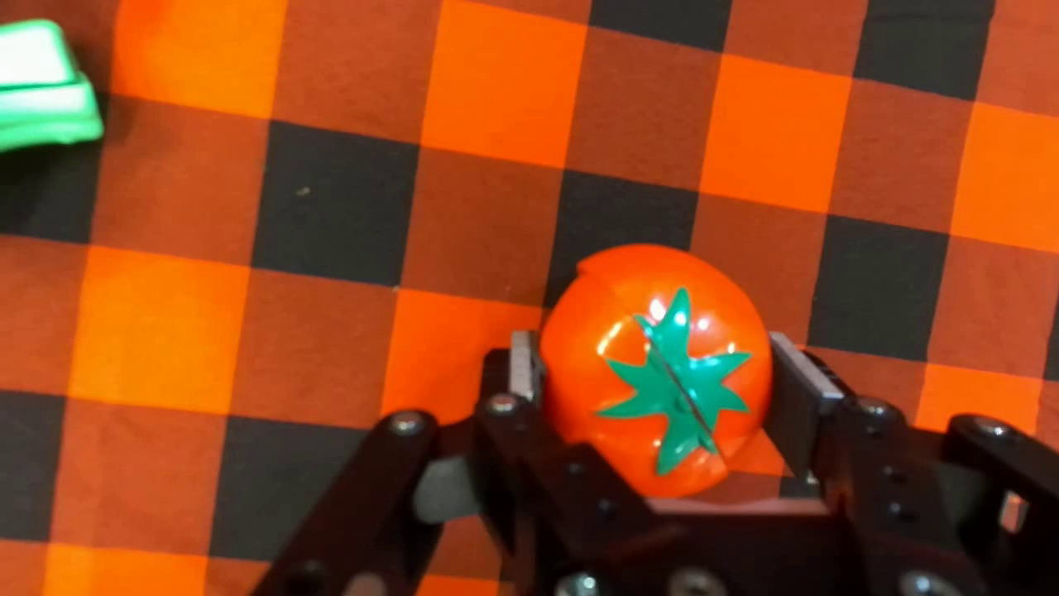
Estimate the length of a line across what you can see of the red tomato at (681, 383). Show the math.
Actual span ≈ 5.9 cm
Opposite edges: (560, 299), (754, 434)
Span in the image = √((754 - 560)² + (434 - 299)²) = 236 px
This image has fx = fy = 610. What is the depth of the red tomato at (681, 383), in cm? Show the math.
Depth = focal length × actual span / span in the image = 610 × 5.9 / 236 = 15.2 cm
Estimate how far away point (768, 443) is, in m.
0.19
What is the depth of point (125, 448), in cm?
16.8
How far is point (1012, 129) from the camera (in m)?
0.19
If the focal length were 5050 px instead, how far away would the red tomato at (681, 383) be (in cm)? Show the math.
Depth = focal length × actual span / span in the image = 5050 × 5.9 / 236 = 126.2 cm
